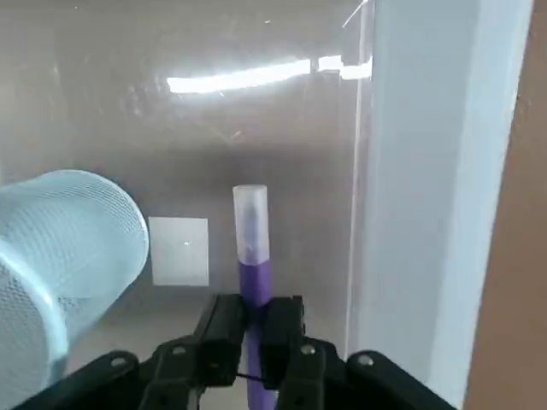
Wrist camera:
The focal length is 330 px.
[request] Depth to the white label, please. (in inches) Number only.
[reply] 8.0
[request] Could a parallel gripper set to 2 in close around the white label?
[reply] yes
